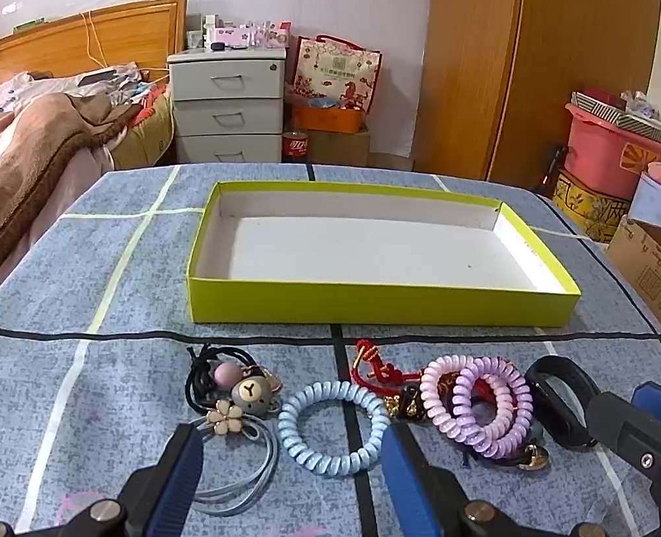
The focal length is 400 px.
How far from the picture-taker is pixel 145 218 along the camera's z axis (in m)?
0.344

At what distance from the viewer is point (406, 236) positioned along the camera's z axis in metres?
0.354

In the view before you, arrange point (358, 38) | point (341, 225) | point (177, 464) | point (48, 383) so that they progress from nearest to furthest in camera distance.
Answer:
1. point (177, 464)
2. point (48, 383)
3. point (341, 225)
4. point (358, 38)

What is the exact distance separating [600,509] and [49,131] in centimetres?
97.4

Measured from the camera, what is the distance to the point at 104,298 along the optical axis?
0.812 ft

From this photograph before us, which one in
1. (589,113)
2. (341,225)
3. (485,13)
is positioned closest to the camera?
(341,225)

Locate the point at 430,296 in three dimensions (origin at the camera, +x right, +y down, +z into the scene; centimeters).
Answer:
(6.1, 1.6, 24.2)

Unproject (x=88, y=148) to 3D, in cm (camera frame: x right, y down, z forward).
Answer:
(-53.3, -29.2, 76.4)

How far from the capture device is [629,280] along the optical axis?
2.110 feet

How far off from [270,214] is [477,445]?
260mm

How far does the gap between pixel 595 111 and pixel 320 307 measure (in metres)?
1.083

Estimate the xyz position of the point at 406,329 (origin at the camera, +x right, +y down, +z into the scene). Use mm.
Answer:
(49, 39, 254)

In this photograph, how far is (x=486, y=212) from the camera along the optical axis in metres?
0.383

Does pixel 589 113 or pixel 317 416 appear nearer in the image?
pixel 317 416

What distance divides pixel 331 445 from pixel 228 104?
4.365 ft

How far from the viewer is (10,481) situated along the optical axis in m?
0.127

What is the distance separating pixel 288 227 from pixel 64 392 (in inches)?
8.76

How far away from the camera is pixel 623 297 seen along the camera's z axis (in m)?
0.327

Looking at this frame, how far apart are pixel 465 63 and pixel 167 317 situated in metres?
1.350

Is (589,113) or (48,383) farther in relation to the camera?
(589,113)

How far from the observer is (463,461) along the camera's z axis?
17.8cm

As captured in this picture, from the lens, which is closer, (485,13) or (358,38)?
(485,13)

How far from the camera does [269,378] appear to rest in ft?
0.679
